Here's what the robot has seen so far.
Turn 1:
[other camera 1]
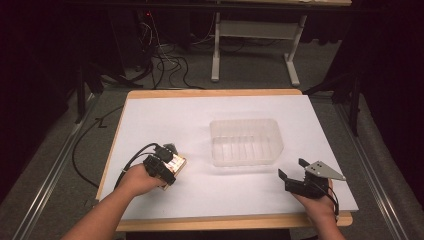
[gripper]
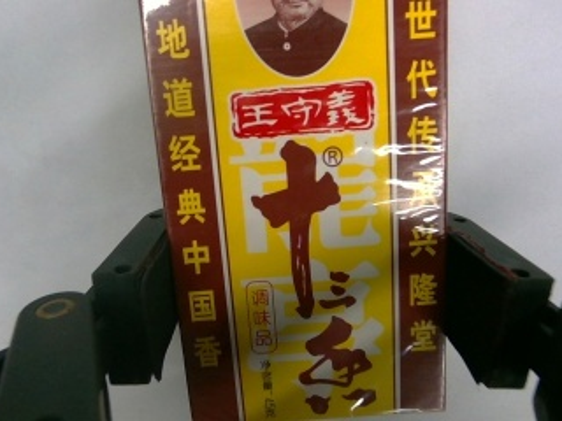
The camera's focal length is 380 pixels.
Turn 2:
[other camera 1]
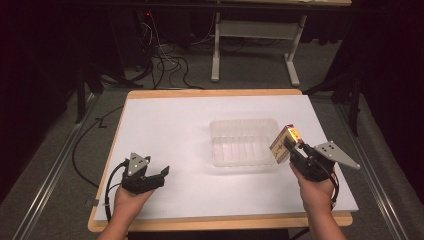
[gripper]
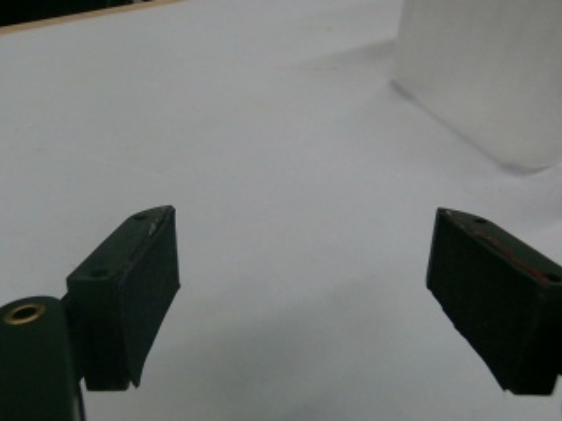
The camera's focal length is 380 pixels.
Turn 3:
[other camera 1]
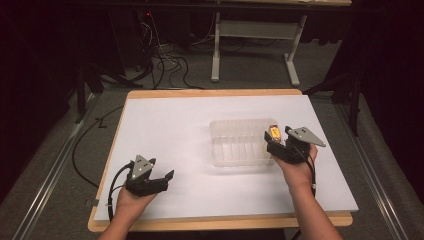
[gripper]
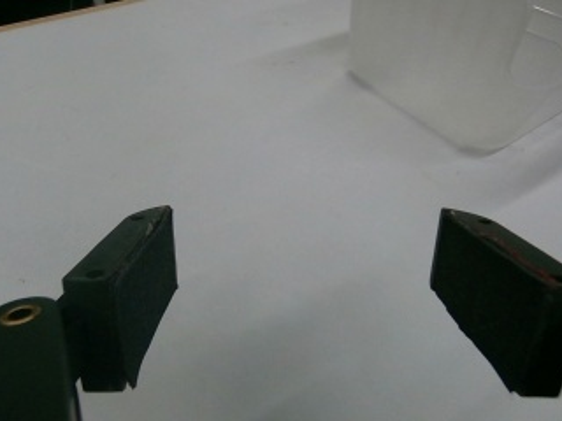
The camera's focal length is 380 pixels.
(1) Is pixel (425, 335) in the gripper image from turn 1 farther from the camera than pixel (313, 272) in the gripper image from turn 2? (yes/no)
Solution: No.
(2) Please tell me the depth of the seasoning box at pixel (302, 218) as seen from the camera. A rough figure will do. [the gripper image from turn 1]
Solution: 7 cm.
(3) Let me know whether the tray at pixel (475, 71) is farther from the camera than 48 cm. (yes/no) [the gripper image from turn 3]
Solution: No.
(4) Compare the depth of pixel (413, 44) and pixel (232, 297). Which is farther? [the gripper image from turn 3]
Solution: Pixel (413, 44).
